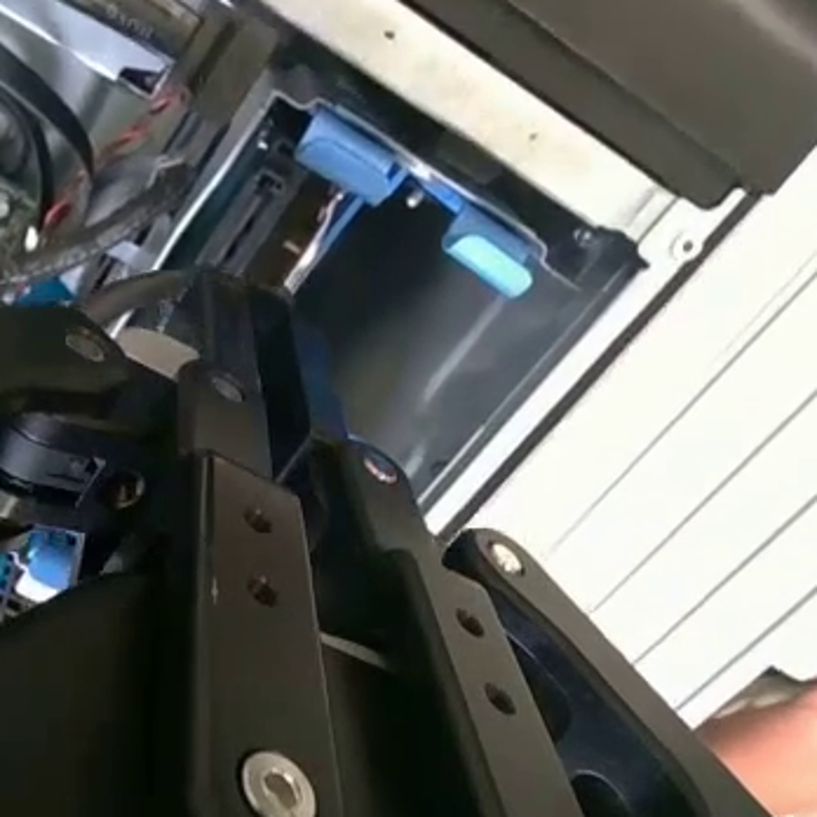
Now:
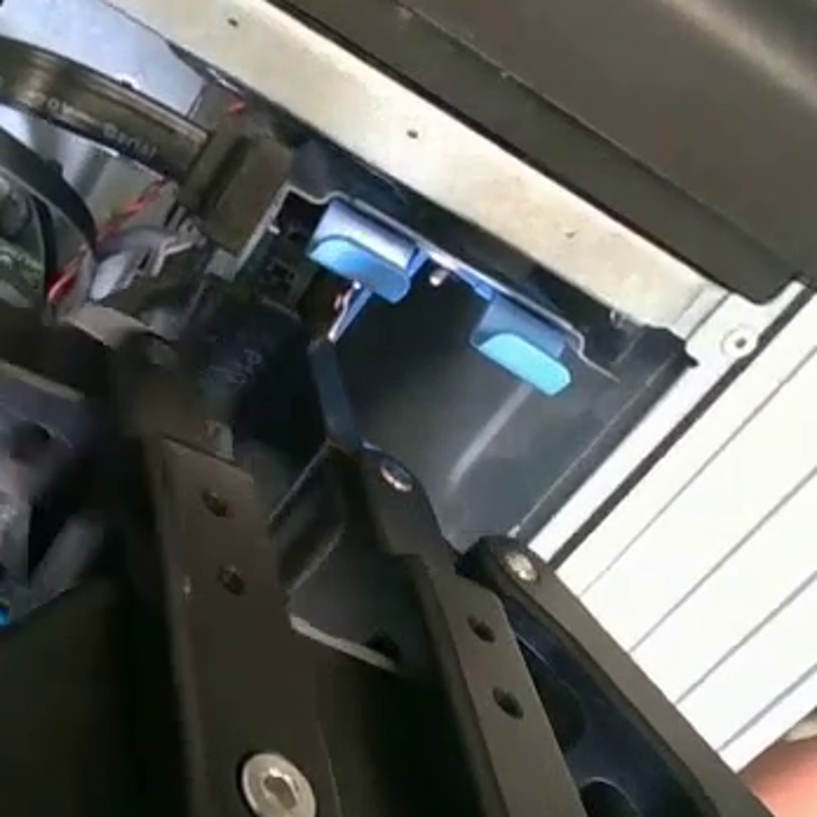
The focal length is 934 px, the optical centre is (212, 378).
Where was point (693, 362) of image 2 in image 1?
[644, 265]
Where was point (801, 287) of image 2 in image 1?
[744, 194]
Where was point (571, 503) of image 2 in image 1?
[531, 402]
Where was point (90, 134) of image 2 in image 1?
[94, 14]
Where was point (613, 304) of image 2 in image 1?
[571, 205]
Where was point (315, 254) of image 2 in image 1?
[301, 158]
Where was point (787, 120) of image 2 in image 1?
[733, 34]
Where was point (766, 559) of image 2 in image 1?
[728, 516]
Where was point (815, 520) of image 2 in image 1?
[776, 478]
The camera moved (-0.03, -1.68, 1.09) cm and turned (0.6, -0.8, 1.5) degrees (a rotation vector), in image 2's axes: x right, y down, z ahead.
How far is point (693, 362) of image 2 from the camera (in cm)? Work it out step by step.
In image 1: (644, 265)
Lens distortion: small
Corrected for the turn = (644, 265) rotated by (-0.6, 0.8, -1.5) degrees = (656, 263)
Shift in y = 263 − 362 = -99 px
Pixels from centre = 263 − 378 = -115 px
Depth = (focal length × move down − pixels from centre × move ahead) ÷ shift = (934 × (-1.68) − (-115) × 1.09) ÷ (-99) = (-1569.12 − (-125.35)) ÷ (-99) = -1443.77 ÷ (-99) = 14.6 cm
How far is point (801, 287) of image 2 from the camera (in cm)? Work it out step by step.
In image 1: (744, 194)
Lens distortion: small
Corrected for the turn = (744, 194) rotated by (-0.6, 0.8, -1.5) degrees = (755, 189)
Shift in y = 189 − 287 = -98 px
Pixels from centre = 189 − 378 = -189 px
Depth = (focal length × move down − pixels from centre × move ahead) ÷ shift = (934 × (-1.68) − (-189) × 1.09) ÷ (-98) = (-1569.12 − (-206.01)) ÷ (-98) = -1363.11 ÷ (-98) = 13.9 cm
